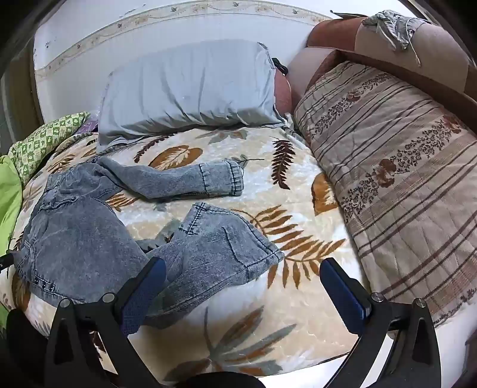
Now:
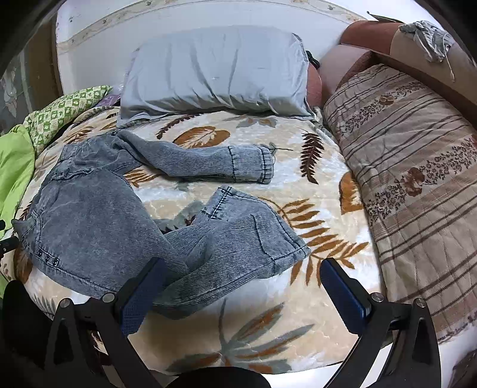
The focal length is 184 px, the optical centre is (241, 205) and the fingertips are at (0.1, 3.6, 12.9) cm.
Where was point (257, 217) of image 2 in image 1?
[228, 228]
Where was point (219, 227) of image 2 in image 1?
[193, 242]
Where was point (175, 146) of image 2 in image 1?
[150, 169]
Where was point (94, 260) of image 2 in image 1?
[87, 283]
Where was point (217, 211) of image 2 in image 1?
[193, 227]
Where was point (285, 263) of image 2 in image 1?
[258, 269]
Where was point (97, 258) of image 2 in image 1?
[89, 281]
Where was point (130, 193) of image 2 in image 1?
[113, 218]
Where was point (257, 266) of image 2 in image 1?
[231, 274]
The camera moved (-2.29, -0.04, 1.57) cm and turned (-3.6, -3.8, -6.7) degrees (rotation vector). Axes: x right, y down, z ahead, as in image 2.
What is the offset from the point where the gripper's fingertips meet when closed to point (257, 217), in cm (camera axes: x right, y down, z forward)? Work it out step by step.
In image 1: (228, 228)
Lens distortion: small
With the camera's turn undone = (228, 228) rotated by (3.6, 3.8, 6.7) degrees = (238, 215)
Shift in x = 238 - 257 = -19 px
Pixels from centre = 238 - 241 = -3 px
Depth = (focal length * move right - pixels from centre * move ahead) / shift = (184 * (-2.29) - (-3) * 1.57) / (-19) = (-421.36 - (-4.71)) / (-19) = -416.65 / (-19) = 21.9 cm
Right of the camera = (x - centre x) * depth / focal length = (257 - 241) * 21.9 / 184 = 1.9 cm
Down from the camera = (y - centre y) * depth / focal length = (217 - 205) * 21.9 / 184 = 1.4 cm
Offset = (right, down, depth) - fingertips = (1.9, 1.4, 21.9) - (0.1, 3.6, 12.9) = (1.8, -2.2, 9.0) cm
If I closed now, would that point be between the fingertips? no
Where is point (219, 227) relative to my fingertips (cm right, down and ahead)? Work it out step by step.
In image 1: (193, 242)
Lens distortion: too large to triangulate
Depth: about 19.6 cm
Right of the camera: about -2.4 cm
Down from the camera: about 2.5 cm
Offset = (right, down, depth) - fingertips = (-2.4, 2.5, 19.6) - (0.1, 3.6, 12.9) = (-2.5, -1.1, 6.7) cm
If I closed now, would that point be between the fingertips? no
